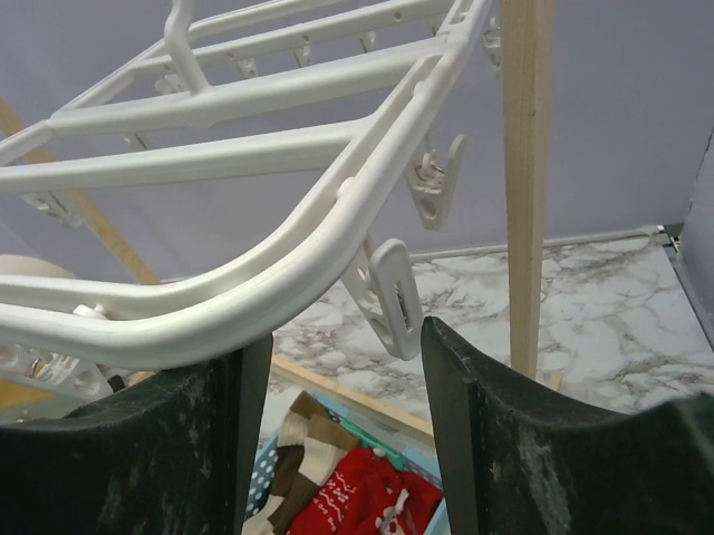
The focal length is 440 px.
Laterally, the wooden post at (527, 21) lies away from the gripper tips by 6 centimetres right.
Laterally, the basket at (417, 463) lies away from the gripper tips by 7 centimetres right.
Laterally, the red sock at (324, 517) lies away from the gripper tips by 3 centimetres left.
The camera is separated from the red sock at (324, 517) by 46 centimetres.
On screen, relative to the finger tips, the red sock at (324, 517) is lower.
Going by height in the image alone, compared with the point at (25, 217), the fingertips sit lower.
